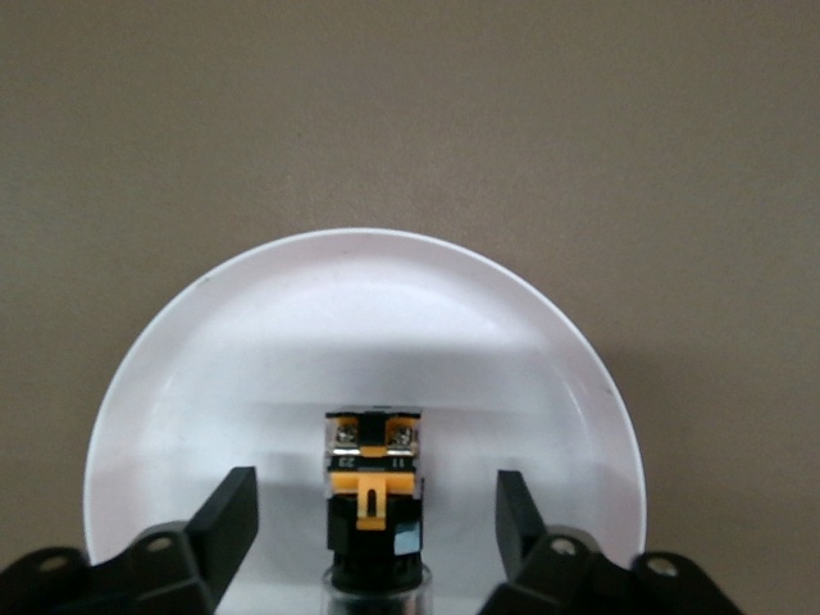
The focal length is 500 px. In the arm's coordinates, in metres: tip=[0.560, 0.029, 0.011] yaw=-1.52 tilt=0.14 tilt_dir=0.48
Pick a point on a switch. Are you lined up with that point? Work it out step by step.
Switch: at (370, 495)
Where the gripper would land: (380, 490)
Offset right in the picture ≈ -0.001 m
Offset up in the picture ≈ 0.007 m
Picture right, in the arm's axes = (cos(yaw), sin(yaw)) = (cos(-1.52), sin(-1.52)) = (0.051, -0.999)
Picture up, in the arm's axes = (-sin(yaw), cos(yaw)) = (0.999, 0.051)
Move = offset right × picture right + offset up × picture up = -0.001 × (0.051, -0.999) + 0.007 × (0.999, 0.051) = (0.007, 0.001) m
Goal = tip + move = (0.560, 0.029) + (0.007, 0.001) = (0.567, 0.030) m
Length of the move = √(0.007² + 0.001²) = 0.007 m
Lined up (within 0.02 m)? 0.007 < 0.02, so yes
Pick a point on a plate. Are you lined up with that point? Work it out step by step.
Plate: at (370, 308)
Where the gripper would land: (380, 490)
Offset right in the picture ≈ -0.004 m
Offset up in the picture ≈ 0.060 m
Picture right, in the arm's axes = (cos(yaw), sin(yaw)) = (cos(-1.52), sin(-1.52)) = (0.051, -0.999)
Picture up, in the arm's axes = (-sin(yaw), cos(yaw)) = (0.999, 0.051)
Move = offset right × picture right + offset up × picture up = -0.004 × (0.051, -0.999) + 0.060 × (0.999, 0.051) = (0.060, 0.007) m
Goal = tip + move = (0.560, 0.029) + (0.060, 0.007) = (0.620, 0.036) m
Length of the move = √(0.060² + 0.007²) = 0.060 m
Lined up (within 0.02 m)? 0.060 ≥ 0.02, so no
